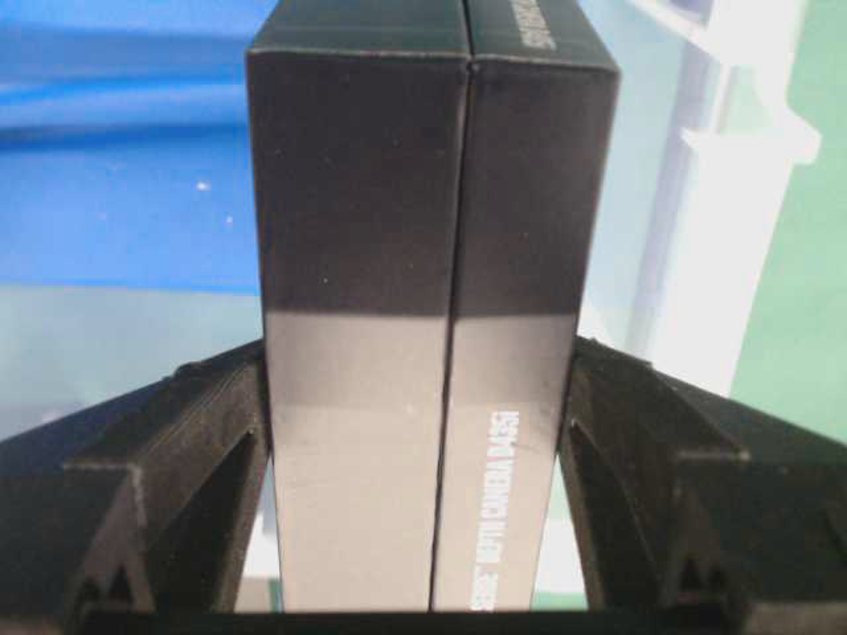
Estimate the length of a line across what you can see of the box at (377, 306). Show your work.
Real size ≈ 5.1 cm
Opposite edges: (264, 306), (580, 306)
Size in the image = 580 − 264 = 316 px
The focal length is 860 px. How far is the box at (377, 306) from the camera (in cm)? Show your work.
Depth = focal length × real size / size in the image = 860 × 5.1 / 316 = 13.9 cm
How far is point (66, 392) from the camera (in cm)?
39.5
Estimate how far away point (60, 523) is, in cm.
8.2
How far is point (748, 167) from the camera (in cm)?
19.0
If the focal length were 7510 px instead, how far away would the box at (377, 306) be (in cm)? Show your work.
Depth = focal length × real size / size in the image = 7510 × 5.1 / 316 = 121.2 cm
